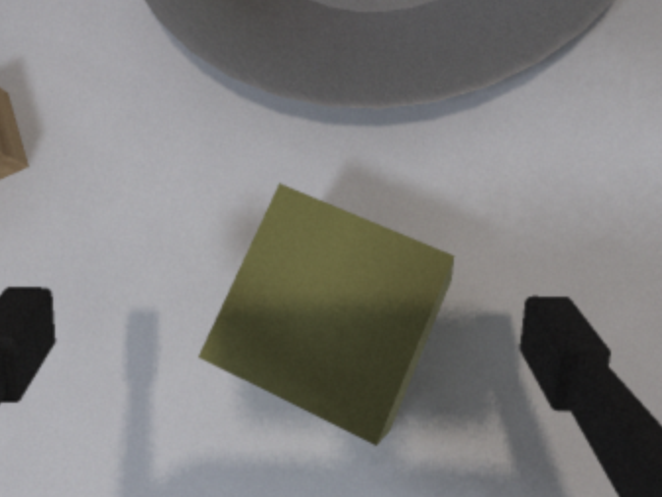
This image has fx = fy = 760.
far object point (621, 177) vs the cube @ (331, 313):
point (621, 177)
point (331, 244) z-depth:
0.183 m
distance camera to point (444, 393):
0.219 m
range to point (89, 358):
0.234 m
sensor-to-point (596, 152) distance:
0.223 m
